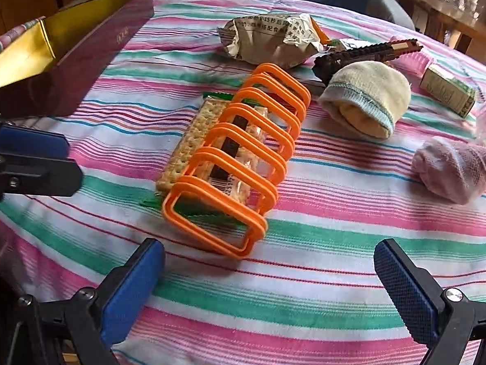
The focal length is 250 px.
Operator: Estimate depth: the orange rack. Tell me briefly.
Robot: Seen from the camera, the orange rack lies at a depth of 0.110 metres.
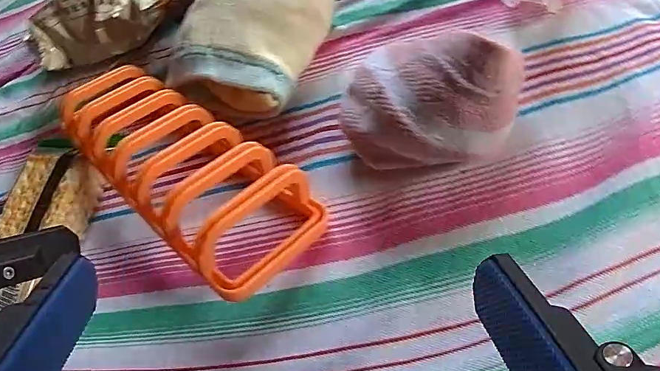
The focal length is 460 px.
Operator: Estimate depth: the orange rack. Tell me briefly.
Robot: Seen from the camera, the orange rack lies at a depth of 0.195 metres.
